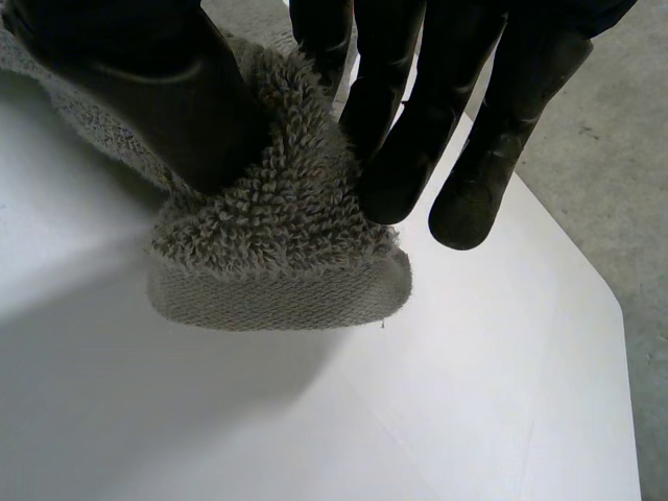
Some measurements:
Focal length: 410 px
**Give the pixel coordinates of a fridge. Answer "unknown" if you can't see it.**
unknown

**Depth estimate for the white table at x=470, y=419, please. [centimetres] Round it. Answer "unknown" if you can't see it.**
24cm

